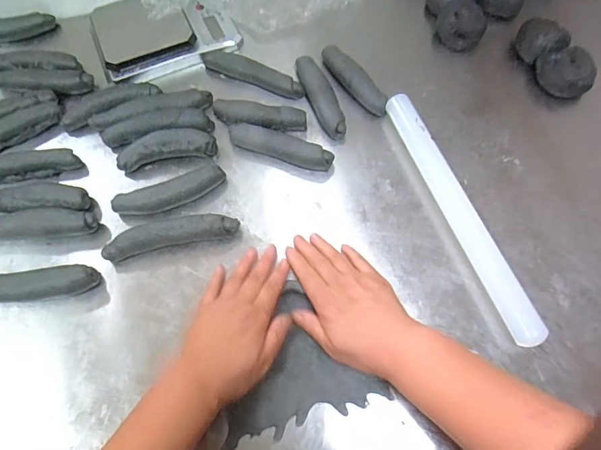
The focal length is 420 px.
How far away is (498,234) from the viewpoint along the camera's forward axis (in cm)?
46.7

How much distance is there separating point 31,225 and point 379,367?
39.8 centimetres

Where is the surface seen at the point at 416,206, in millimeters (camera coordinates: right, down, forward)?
(135, -22, 489)

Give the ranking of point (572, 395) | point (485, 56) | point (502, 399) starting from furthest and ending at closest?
point (485, 56) > point (572, 395) > point (502, 399)

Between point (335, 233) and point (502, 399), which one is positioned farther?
point (335, 233)

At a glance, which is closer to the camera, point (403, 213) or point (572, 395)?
point (572, 395)

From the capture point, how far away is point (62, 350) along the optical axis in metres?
0.43

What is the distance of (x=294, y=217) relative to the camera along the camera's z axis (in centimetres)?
48.7

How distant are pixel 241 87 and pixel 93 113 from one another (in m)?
0.19

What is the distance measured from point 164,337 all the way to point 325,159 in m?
0.26

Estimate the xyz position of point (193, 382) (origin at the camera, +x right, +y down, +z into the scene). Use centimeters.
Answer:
(-8.9, 13.2, 35.1)

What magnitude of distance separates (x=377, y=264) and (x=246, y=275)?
0.464 feet

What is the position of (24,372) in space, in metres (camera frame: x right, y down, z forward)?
(-0.278, 0.148, 0.422)

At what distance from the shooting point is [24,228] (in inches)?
18.21

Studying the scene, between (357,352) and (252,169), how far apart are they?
254 mm

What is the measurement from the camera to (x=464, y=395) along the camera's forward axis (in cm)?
31.7

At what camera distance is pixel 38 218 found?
46.6cm

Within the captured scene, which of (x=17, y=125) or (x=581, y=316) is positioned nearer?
(x=581, y=316)

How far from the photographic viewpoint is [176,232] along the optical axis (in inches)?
17.73

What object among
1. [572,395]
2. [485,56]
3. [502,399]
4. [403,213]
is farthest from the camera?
[485,56]

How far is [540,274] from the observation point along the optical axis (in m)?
0.45

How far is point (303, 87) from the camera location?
1.817 ft

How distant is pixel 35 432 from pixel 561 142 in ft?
2.15
